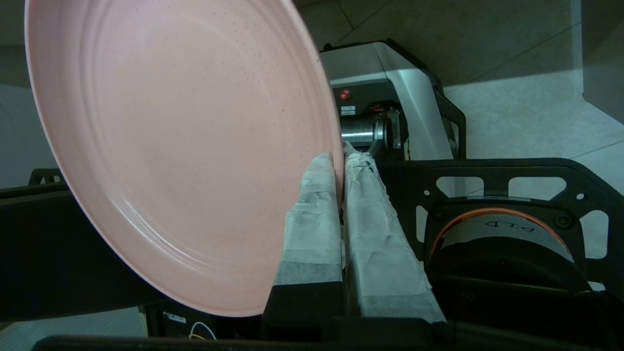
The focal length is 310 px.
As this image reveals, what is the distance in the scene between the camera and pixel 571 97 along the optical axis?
906 millimetres

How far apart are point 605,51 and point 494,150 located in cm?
45.3

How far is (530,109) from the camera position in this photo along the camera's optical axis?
0.965 metres

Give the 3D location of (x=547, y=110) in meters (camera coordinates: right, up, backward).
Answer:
(0.716, 0.209, -0.947)

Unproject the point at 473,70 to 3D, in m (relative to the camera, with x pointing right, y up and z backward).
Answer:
(0.512, 0.345, -0.994)

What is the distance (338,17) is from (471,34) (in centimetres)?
43.7

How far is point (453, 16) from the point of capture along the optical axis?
0.954 meters

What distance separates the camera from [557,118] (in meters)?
0.943

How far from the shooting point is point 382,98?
0.910 meters

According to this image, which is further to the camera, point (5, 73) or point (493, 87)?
point (493, 87)

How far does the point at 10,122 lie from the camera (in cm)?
82.6

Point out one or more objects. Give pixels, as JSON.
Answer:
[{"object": "pink dish", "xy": [185, 146]}]

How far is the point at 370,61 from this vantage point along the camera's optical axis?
34.37 inches

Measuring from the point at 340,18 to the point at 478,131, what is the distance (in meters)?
0.616

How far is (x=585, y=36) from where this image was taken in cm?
76.9

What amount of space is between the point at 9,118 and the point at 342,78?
0.910 m
